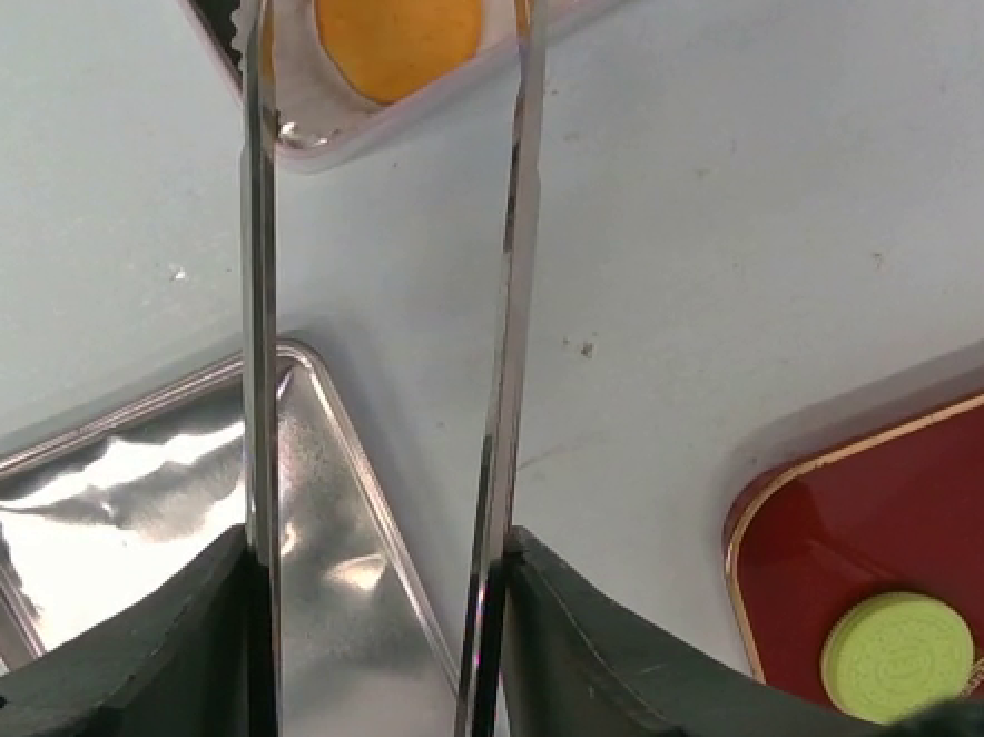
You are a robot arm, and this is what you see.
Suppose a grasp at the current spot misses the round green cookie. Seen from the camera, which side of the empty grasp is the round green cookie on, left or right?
right

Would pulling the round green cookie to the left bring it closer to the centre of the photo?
yes

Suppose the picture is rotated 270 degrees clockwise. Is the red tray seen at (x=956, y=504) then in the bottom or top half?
top

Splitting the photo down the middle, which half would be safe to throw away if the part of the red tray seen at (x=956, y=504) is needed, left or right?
left

